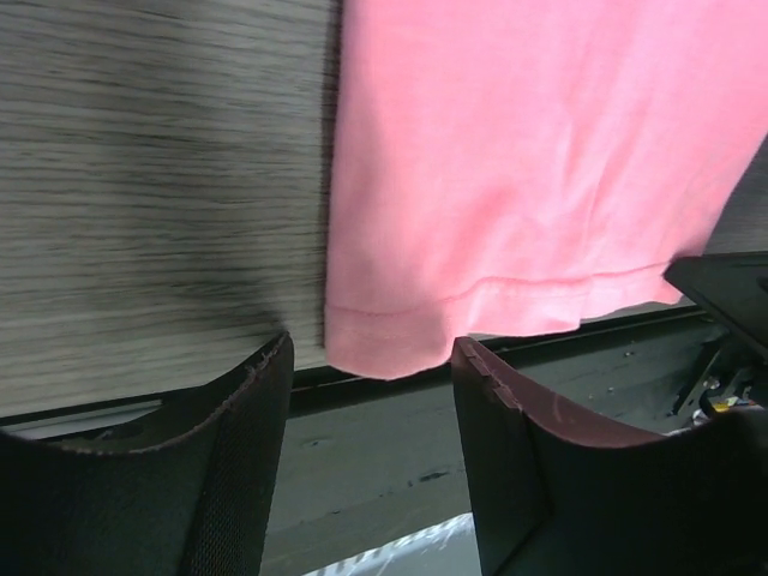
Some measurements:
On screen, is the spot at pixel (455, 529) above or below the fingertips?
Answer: The spot at pixel (455, 529) appears below the fingertips in the photo.
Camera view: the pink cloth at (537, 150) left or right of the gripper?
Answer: The pink cloth at (537, 150)? right.
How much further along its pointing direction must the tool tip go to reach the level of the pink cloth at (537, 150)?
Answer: Still 5.3cm.
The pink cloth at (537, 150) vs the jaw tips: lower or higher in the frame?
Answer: In the frame, the pink cloth at (537, 150) appears higher than the jaw tips.
